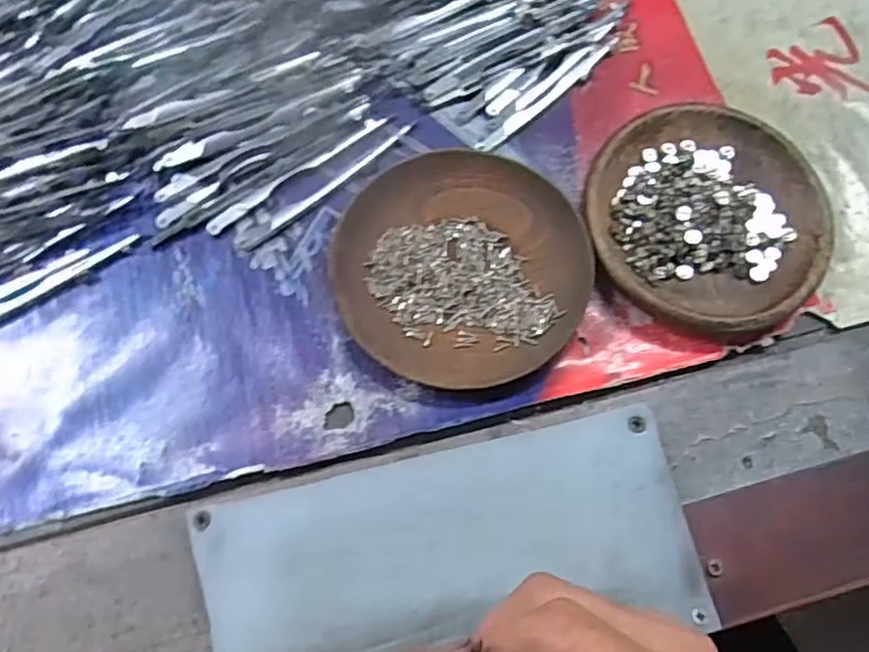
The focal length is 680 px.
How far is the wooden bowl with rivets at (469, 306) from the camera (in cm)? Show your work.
Edges: (329, 269), (595, 269)
Real size ≈ 12.4 cm
Size in the image = 595 - 329 = 266 px
Distance from the camera = focal length · real size / size in the image = 680 · 12.4 / 266 = 31.7 cm
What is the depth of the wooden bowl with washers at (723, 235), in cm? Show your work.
Edges: (585, 220), (833, 220)
Real size ≈ 11.8 cm
Size in the image = 833 - 585 = 248 px
Distance from the camera = focal length · real size / size in the image = 680 · 11.8 / 248 = 32.4 cm
